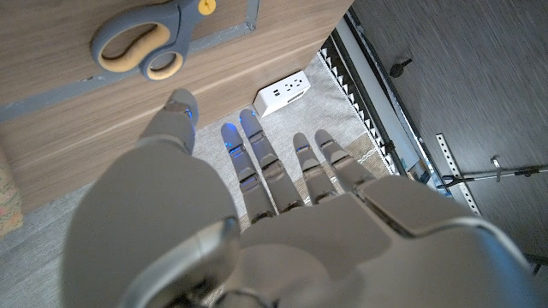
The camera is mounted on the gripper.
### Where along the depth axis is the point at (181, 20), counting from the camera?
A) 255 mm
B) 168 mm
C) 111 mm
B

### Distance of the point at (138, 49) relative to the point at (407, 43)?
A) 745 mm
B) 3321 mm
C) 1573 mm
D) 7010 mm
C

### Say which is more distant from the camera: the point at (407, 43) or the point at (381, 162).
A) the point at (381, 162)
B) the point at (407, 43)
B

### Would the point at (138, 49) be farther from the viewpoint than the point at (372, 165)?
A) No
B) Yes
A

### For this image, is the camera closer to the point at (174, 47) or not, when compared with the point at (88, 26)?
A) Yes
B) No
B

